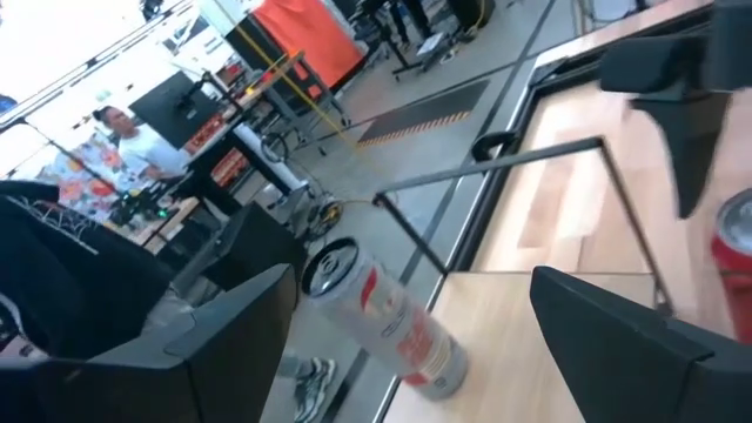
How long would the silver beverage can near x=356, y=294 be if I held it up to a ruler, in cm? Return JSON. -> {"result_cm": 16.2}
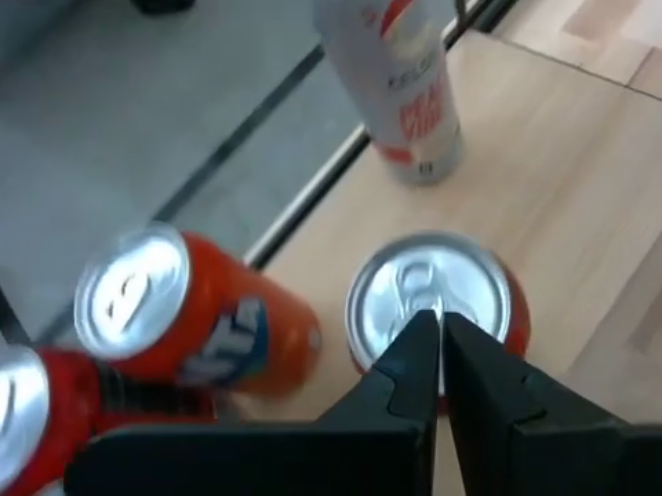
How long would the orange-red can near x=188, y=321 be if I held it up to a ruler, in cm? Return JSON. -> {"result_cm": 12.5}
